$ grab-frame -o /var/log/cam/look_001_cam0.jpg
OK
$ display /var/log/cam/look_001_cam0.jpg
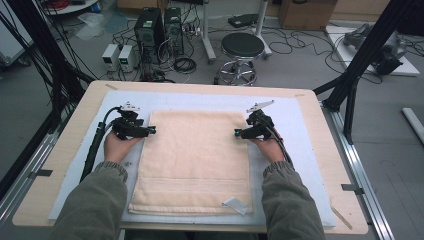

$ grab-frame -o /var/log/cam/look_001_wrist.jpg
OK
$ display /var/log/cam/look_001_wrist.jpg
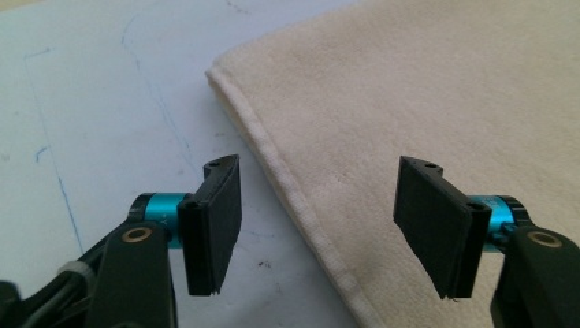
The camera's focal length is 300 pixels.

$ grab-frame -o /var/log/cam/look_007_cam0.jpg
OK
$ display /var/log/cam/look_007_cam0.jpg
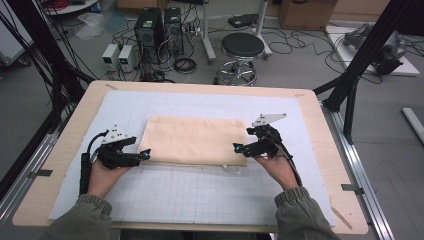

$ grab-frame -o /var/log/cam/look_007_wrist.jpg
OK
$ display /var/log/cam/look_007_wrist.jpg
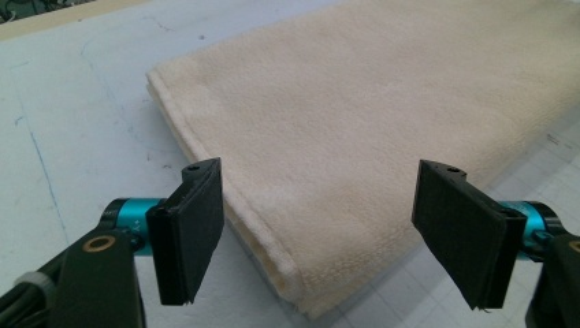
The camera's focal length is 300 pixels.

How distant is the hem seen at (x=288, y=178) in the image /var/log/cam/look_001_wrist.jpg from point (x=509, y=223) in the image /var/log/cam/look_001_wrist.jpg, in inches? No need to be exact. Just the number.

3

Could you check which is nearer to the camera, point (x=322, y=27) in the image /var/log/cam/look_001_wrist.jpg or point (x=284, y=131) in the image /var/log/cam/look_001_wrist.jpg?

point (x=284, y=131) in the image /var/log/cam/look_001_wrist.jpg

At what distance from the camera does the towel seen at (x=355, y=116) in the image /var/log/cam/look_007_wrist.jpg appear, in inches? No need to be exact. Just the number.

7

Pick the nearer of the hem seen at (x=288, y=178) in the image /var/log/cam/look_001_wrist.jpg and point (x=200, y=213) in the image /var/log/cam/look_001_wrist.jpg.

point (x=200, y=213) in the image /var/log/cam/look_001_wrist.jpg

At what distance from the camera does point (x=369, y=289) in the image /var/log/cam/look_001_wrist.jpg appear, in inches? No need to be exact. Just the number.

5

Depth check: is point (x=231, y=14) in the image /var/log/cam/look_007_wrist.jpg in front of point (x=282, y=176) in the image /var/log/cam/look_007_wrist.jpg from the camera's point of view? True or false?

False.

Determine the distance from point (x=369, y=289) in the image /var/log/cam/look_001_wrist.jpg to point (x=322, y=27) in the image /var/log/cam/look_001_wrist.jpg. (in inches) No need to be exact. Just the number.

5

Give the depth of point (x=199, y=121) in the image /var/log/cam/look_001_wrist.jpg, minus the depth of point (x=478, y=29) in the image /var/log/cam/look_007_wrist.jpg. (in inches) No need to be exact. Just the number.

-3

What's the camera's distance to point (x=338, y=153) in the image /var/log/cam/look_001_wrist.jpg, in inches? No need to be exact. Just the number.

5

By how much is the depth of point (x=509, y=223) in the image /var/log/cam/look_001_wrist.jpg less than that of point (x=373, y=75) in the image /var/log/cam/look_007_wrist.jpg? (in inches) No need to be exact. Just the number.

5

